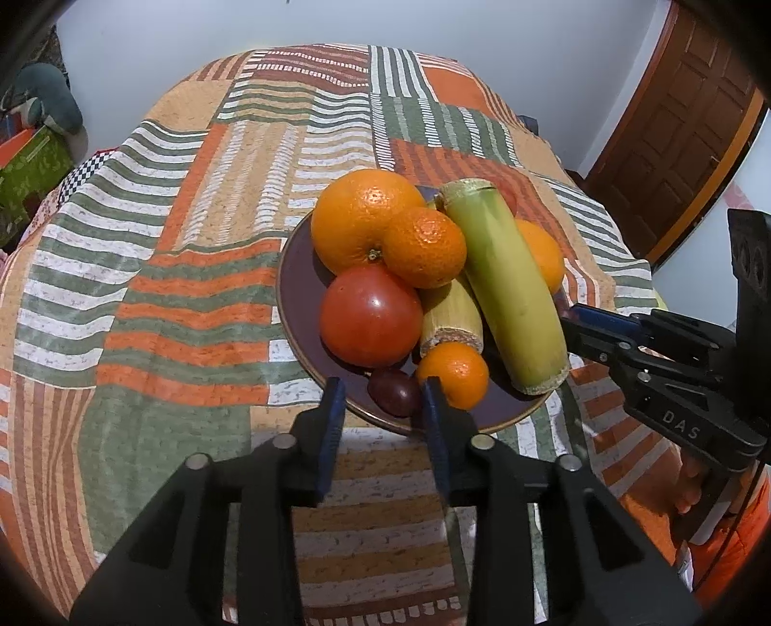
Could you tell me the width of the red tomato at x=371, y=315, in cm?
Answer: 4.8 centimeters
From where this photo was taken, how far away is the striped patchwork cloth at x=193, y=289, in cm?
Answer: 16.5 centimeters
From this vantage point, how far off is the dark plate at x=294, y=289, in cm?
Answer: 15.9 centimeters
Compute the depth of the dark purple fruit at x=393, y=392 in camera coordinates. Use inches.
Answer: 5.0 inches
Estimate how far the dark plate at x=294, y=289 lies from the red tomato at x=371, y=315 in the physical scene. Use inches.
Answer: 2.3 inches
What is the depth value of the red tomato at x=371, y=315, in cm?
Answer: 12.6 centimeters
